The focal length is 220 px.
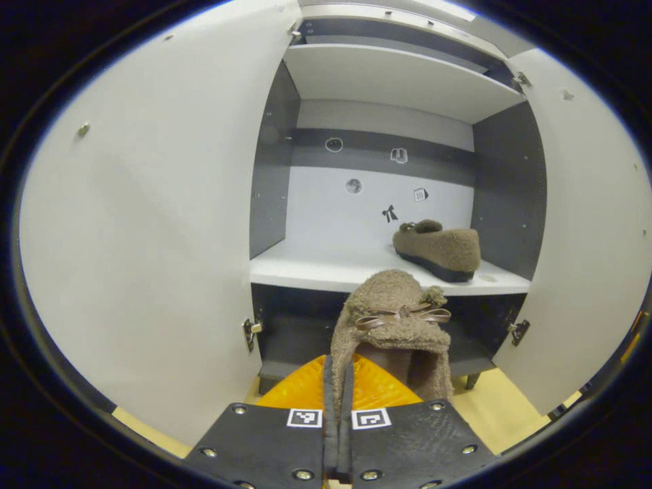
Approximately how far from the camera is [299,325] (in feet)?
1.53

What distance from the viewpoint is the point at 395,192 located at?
503 millimetres

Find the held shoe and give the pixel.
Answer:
(391, 326)

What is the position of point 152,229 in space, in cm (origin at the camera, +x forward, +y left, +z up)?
(12.2, 12.8, 1.3)

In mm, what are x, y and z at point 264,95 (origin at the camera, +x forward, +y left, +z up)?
(241, 94, 252)

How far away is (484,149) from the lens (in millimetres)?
417

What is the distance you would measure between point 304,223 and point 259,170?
9.17 inches

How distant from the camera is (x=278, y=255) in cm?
39.7

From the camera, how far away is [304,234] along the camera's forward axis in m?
0.54

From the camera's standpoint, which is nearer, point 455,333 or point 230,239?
point 230,239

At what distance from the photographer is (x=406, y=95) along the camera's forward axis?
1.246ft

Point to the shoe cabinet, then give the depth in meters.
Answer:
(277, 163), 0.411 meters

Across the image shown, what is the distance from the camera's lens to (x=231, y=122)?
19.1cm

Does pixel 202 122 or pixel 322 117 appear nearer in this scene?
pixel 202 122

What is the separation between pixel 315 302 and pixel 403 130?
55.6 centimetres

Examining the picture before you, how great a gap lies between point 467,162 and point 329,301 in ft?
1.86

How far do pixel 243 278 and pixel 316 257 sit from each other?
0.16 m

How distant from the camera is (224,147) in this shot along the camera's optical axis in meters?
0.19

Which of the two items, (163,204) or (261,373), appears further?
(261,373)
